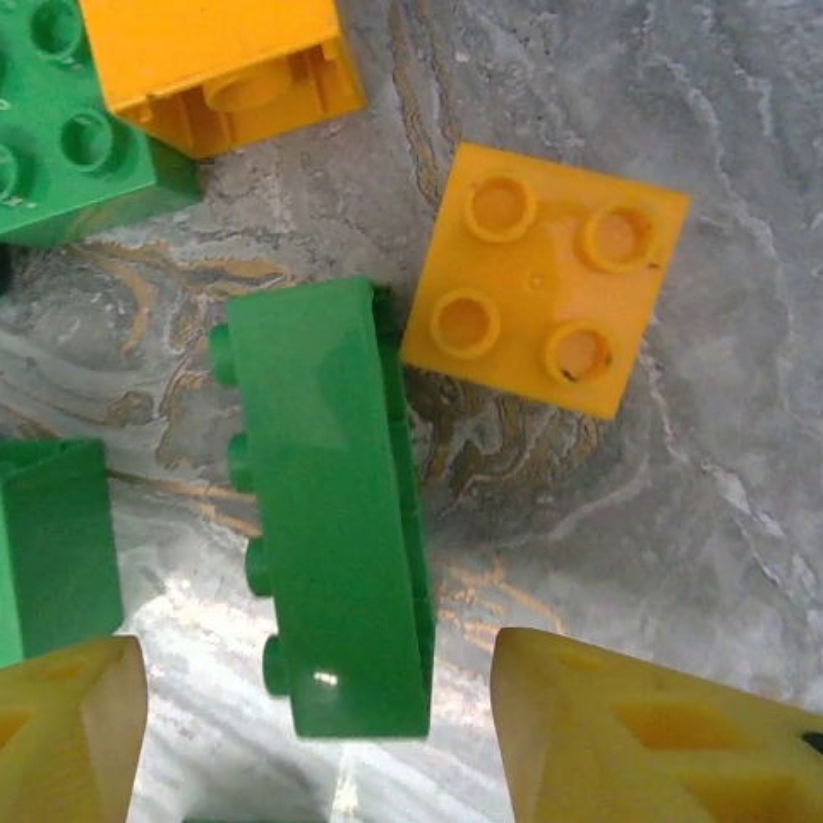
how wide would u say the green lego at (307, 352) is -> ~0.9 inches
how wide would u say the orange-yellow brick at (547, 256) is -> ~1.2 inches
how far away is the orange-yellow brick at (547, 256) from the camera in this shot -> ~3.6 inches
How long is the green lego at (307, 352) in reality? -> ~2.4 inches
How far is it from the orange-yellow brick at (547, 256) over to the green lego at (307, 352)? -> ~1.4 inches
